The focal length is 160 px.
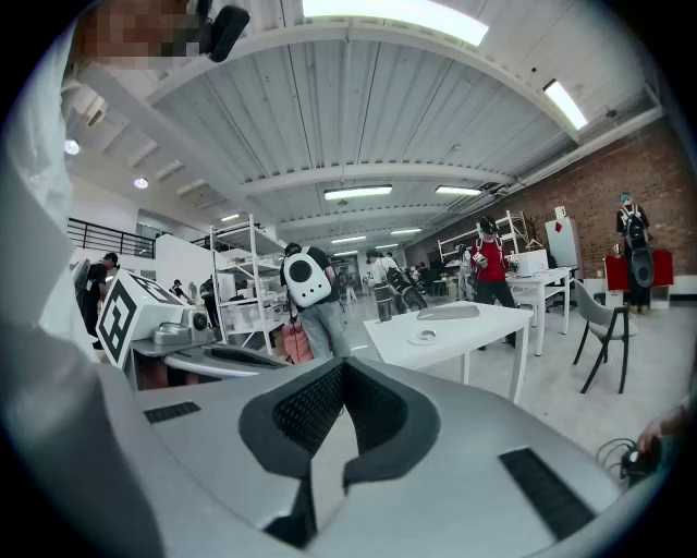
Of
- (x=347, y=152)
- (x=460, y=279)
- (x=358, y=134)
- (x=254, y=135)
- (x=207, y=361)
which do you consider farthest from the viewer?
(x=460, y=279)

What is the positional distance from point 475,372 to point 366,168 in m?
3.126

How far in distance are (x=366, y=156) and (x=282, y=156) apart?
127.3 cm

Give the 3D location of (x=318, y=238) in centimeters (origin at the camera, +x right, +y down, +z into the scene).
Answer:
(-99.5, -129.8, 554.0)

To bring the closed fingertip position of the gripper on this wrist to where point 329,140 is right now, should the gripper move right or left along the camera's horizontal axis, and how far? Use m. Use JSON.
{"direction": "left", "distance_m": 0.233}

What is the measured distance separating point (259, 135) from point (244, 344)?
99.07 inches

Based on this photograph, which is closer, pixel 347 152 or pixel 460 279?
pixel 347 152

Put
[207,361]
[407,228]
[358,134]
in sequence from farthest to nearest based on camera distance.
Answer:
[407,228] → [358,134] → [207,361]

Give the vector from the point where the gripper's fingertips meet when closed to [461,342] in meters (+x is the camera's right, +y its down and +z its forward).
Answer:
(0.452, 0.209, 0.437)

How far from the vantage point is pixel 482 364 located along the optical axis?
1.308 metres

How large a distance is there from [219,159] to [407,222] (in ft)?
17.436

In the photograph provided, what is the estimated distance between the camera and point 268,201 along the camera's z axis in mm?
3062

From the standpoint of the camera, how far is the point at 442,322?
81.0 cm

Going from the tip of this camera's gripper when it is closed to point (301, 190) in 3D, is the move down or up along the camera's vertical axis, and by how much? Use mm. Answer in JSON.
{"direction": "up", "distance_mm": 1726}

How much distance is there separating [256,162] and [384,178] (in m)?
2.313

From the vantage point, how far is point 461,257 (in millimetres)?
3768

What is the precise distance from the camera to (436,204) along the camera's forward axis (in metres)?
4.436

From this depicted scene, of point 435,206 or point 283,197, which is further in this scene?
point 435,206

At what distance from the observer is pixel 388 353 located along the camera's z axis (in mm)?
596

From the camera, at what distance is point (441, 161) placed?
2438 mm

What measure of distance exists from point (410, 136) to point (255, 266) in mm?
2709

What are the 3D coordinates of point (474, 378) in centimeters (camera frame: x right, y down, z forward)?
(118.3, 96.1, 115.9)

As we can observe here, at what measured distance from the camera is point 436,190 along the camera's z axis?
2864 millimetres

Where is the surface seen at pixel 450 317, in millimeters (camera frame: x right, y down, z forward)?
(586, 239, 834)

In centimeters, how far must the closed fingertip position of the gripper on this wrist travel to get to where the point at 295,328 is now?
203.1

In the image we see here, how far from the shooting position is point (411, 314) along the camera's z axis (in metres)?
1.088

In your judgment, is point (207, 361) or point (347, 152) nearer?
point (207, 361)
